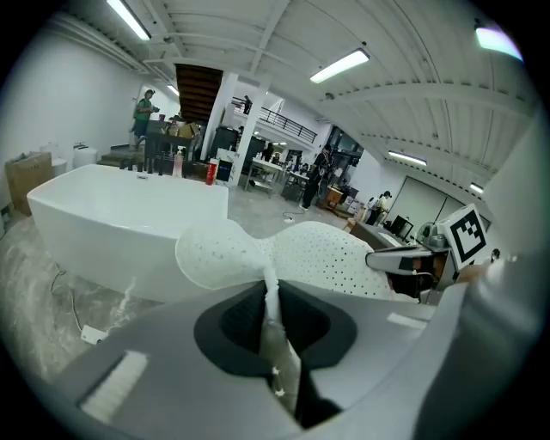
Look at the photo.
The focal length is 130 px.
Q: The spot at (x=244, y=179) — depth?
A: ~336.9 centimetres
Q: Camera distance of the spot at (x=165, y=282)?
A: ~51.1 centimetres
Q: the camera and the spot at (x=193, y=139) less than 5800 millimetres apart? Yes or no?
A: Yes
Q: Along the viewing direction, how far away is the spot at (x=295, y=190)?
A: ~394.7 centimetres
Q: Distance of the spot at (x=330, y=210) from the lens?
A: ~445.0 centimetres
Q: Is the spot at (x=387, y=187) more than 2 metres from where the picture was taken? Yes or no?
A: Yes
